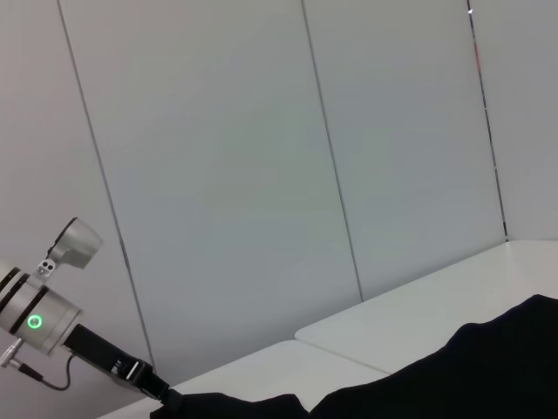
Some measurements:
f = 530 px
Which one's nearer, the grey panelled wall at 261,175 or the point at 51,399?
point at 51,399
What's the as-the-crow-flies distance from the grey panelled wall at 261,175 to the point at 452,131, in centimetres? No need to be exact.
43
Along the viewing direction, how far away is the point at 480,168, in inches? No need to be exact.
44
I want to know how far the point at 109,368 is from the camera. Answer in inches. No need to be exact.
22
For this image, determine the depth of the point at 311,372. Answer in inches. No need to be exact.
28
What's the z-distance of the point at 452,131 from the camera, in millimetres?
1081
